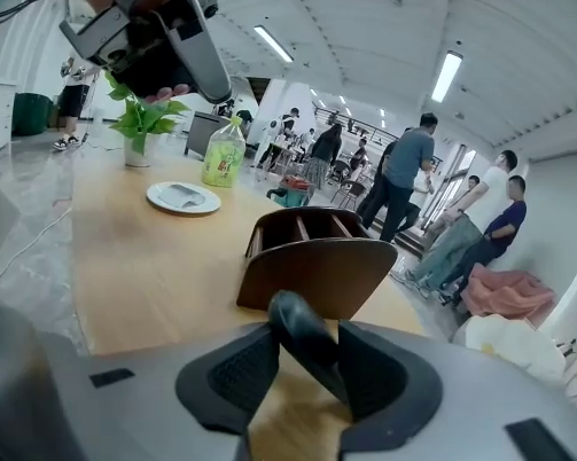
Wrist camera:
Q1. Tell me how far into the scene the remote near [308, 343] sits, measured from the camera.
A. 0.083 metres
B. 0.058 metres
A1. A

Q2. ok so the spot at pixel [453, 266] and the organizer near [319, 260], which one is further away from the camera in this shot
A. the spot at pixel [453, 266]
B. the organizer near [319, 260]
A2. A

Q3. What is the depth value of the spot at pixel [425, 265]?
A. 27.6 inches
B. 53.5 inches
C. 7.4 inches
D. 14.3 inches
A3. B

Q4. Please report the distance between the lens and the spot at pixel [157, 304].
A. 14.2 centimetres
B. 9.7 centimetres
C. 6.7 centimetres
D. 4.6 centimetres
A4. A

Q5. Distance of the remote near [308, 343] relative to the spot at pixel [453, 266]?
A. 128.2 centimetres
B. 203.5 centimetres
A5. B

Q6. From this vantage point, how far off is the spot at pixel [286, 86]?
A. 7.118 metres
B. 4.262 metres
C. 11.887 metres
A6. B

